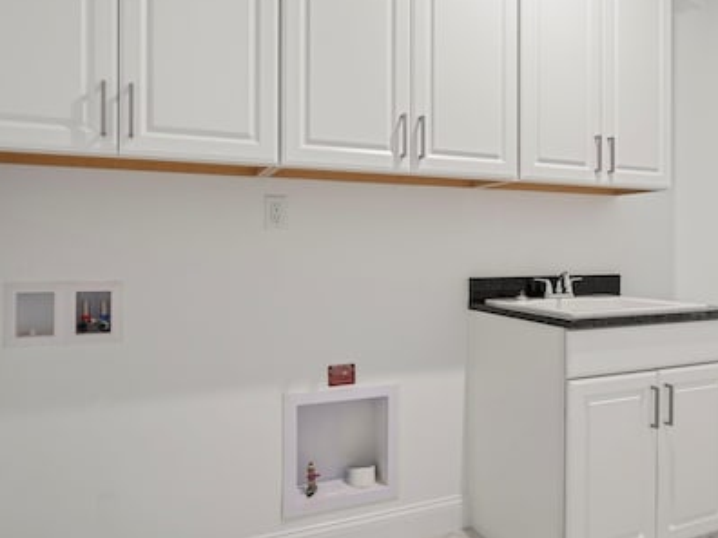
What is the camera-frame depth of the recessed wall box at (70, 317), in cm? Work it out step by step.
Edges: (4, 314), (121, 314)
Actual size across the line of sight ≈ 35.9 cm
Size in the image = 121 - 4 = 117 px
Focal length ≈ 610 px
Distance = focal length * actual size / size in the image = 610 * 35.9 / 117 = 187.2 cm
